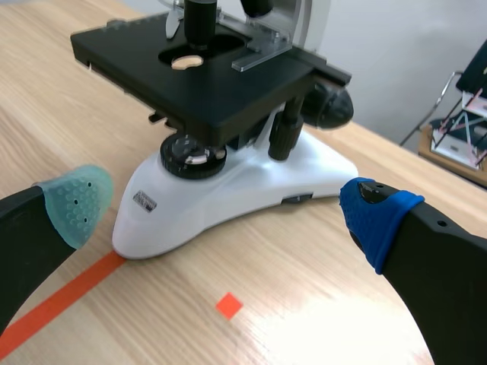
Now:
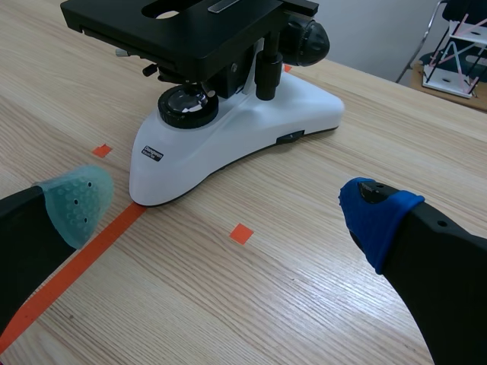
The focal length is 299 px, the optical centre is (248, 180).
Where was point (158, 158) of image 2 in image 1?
[150, 208]
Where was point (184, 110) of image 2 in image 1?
[187, 160]
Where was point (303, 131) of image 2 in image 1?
[311, 195]
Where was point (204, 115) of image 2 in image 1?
[208, 169]
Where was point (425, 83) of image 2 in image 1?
[434, 148]
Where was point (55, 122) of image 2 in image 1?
[50, 143]
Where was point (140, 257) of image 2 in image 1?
[109, 319]
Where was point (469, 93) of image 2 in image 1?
[476, 165]
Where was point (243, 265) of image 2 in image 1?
[226, 345]
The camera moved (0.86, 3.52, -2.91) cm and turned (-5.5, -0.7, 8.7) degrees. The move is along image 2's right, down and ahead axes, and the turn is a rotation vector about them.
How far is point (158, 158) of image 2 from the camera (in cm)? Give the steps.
Same point in image 1: (150, 208)
Lens distortion: small
With the camera's turn undone = (150, 208) rotated by (5.5, 0.7, -8.7) degrees = (158, 193)
Shift in y = 193 - 158 = 35 px
Pixels from centre = 193 - 180 = 13 px
Depth = (focal length * move down - pixels from centre * move ahead) / shift = (299 * 3.52 - 13 * (-2.91)) / 35 = (1052.48 - (-37.83)) / 35 = 1090.31 / 35 = 31.2 cm
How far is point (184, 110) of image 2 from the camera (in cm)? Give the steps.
Same point in image 1: (187, 160)
Lens distortion: small
With the camera's turn undone = (187, 160) rotated by (5.5, 0.7, -8.7) degrees = (186, 140)
Shift in y = 140 - 110 = 30 px
Pixels from centre = 140 - 180 = -40 px
Depth = (focal length * move down - pixels from centre * move ahead) / shift = (299 * 3.52 - (-40) * (-2.91)) / 30 = (1052.48 - 116.4) / 30 = 936.08 / 30 = 31.2 cm
